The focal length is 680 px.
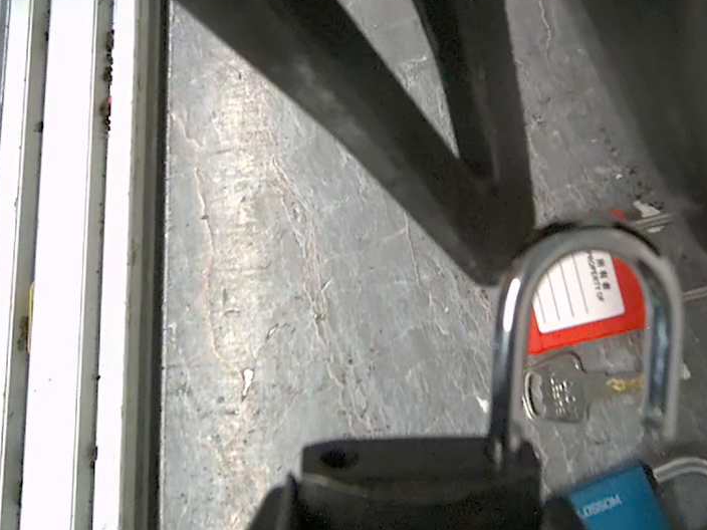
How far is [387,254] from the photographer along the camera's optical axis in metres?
0.27

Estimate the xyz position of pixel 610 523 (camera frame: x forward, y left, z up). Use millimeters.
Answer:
(239, -87, -79)

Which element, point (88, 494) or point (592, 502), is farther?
point (88, 494)

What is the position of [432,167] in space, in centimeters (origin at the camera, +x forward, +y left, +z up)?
(10.0, -1.2, 1.4)

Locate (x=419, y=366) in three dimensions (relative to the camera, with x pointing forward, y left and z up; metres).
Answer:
(0.265, -0.025, -0.034)

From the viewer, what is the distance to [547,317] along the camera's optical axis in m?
0.24

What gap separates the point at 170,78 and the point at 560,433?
0.20 metres

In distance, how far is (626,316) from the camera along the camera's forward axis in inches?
9.19

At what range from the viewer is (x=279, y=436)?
27.4 centimetres

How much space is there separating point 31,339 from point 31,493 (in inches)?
2.11

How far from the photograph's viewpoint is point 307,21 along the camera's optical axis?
3.46 inches

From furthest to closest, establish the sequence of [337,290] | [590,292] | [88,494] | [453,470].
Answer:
[88,494] → [337,290] → [590,292] → [453,470]

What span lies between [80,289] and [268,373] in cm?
8.4

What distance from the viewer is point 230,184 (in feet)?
0.92

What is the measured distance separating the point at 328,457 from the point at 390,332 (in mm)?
167

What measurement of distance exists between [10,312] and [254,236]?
10.2cm

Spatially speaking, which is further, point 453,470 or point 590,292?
point 590,292

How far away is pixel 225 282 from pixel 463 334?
0.10 metres

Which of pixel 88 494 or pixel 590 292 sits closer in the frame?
pixel 590 292

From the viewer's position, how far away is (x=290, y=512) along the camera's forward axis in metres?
0.10

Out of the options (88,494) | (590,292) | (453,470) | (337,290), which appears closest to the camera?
(453,470)

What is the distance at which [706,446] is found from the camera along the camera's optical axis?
0.25m

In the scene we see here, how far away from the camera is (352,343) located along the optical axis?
0.27m
